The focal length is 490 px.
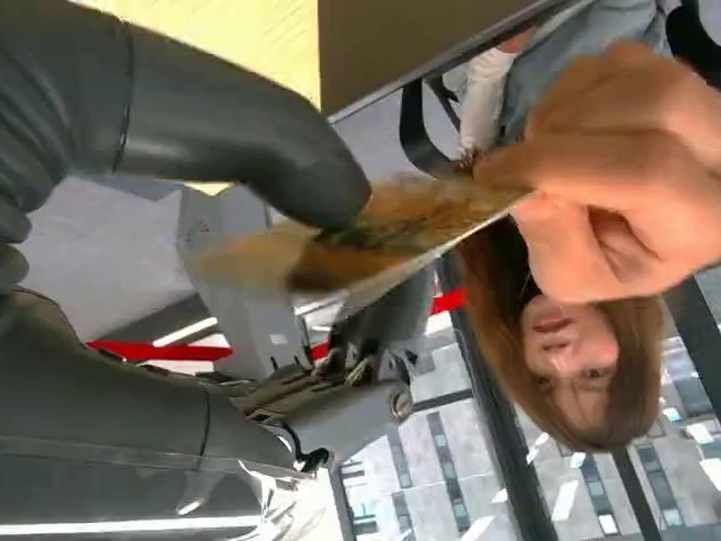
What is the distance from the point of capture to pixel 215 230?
54.80 inches

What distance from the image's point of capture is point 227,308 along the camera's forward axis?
1.329 metres

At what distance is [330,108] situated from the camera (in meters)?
0.224

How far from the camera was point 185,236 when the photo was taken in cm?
143.2

